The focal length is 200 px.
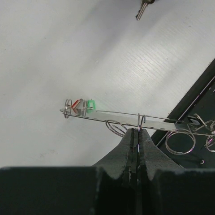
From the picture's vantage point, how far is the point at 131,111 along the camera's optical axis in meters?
0.329

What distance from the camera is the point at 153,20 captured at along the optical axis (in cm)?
31.7

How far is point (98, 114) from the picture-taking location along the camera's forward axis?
33.2 centimetres

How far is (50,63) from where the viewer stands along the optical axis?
1.093 feet

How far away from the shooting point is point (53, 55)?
1.089 ft

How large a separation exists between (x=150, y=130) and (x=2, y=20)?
294mm

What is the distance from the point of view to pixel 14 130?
34.4 cm

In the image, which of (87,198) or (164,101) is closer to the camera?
(87,198)

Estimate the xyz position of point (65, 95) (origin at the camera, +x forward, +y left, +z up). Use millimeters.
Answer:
(335, 67, 20)

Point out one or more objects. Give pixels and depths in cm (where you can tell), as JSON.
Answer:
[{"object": "green tag", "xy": [91, 105], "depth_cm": 33.1}, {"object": "keyring", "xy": [180, 142]}, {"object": "red tag", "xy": [77, 102], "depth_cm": 33.1}, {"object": "table", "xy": [16, 53], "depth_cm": 33.6}]

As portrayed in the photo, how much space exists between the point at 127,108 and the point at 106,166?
0.255 meters

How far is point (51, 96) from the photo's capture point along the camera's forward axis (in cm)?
33.6

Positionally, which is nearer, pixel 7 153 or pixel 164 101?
pixel 164 101

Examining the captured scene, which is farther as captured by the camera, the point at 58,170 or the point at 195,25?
the point at 195,25

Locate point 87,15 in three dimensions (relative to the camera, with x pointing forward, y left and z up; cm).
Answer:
(32.4, 3.1, 14.8)

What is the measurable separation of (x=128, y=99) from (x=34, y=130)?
0.530 ft

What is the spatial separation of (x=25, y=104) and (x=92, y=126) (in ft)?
0.371

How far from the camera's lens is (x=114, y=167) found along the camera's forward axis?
0.250 ft
